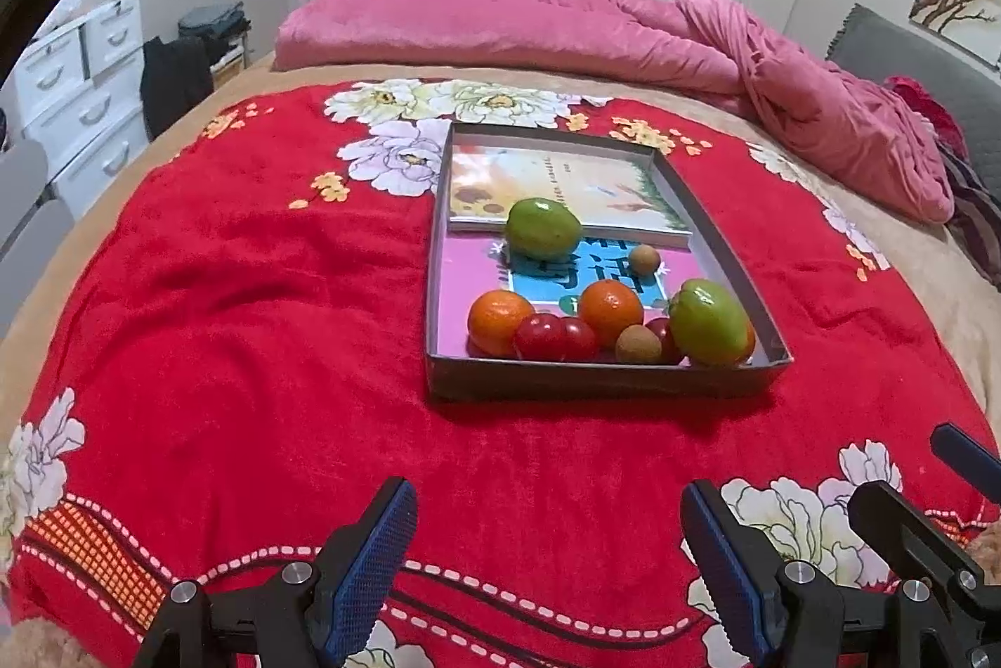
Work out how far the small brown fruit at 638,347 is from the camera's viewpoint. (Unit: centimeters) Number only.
22.7
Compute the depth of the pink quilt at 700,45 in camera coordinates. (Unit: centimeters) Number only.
66.8
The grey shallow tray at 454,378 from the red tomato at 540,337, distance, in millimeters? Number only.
48
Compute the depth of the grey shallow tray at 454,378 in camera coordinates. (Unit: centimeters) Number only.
21.5
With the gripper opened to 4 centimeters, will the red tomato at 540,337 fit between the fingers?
Yes
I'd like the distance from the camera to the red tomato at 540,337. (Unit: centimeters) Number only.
21.5
